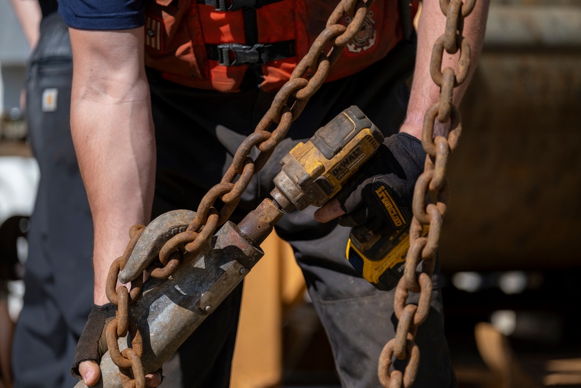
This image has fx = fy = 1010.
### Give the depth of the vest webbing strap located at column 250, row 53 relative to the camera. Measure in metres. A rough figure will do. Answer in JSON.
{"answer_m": 1.41}

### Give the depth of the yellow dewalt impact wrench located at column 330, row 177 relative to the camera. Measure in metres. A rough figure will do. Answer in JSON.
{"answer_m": 1.26}

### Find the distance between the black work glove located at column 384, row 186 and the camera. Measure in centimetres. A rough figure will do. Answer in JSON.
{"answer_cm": 128}

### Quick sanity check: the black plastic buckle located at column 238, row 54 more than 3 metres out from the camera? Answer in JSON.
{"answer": false}

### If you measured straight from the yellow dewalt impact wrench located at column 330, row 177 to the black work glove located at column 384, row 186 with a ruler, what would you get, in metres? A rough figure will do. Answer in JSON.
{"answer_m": 0.07}

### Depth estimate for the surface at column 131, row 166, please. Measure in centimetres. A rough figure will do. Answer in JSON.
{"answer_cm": 134}

